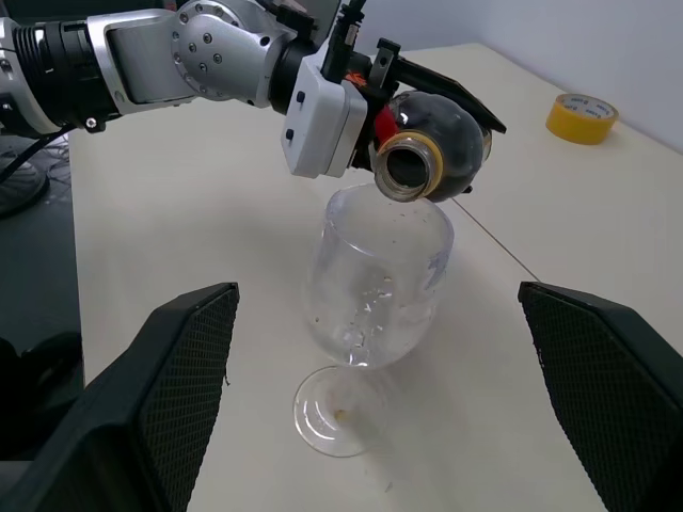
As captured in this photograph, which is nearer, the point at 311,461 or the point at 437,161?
the point at 437,161

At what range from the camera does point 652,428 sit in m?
0.06

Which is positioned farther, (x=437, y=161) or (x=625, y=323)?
(x=437, y=161)

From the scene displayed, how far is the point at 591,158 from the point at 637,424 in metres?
0.61

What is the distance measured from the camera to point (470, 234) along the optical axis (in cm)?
44.5

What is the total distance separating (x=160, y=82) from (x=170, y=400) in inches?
9.73

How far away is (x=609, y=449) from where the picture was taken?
71mm

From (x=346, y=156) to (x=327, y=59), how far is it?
43 mm

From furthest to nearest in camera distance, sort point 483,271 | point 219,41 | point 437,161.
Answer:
point 483,271, point 219,41, point 437,161

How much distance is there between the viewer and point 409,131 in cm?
18.6

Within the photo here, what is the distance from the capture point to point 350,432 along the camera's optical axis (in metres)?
0.29

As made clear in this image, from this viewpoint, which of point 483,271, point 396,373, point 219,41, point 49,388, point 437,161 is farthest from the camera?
point 49,388

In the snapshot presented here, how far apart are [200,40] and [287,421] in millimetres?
249

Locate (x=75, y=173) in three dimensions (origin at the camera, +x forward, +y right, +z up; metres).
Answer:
(0.469, -0.292, 0.089)

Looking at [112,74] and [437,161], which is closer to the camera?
[437,161]

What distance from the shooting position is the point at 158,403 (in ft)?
0.20

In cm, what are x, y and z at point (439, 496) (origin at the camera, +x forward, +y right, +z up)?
(26.9, 6.6, -15.7)

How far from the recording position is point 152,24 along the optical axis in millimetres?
241

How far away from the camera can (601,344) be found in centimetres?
7.3

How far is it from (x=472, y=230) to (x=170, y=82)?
320 millimetres

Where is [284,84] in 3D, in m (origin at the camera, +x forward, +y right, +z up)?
(0.237, -0.029, 0.095)

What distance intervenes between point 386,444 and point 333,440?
37mm

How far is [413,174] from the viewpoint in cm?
18.5
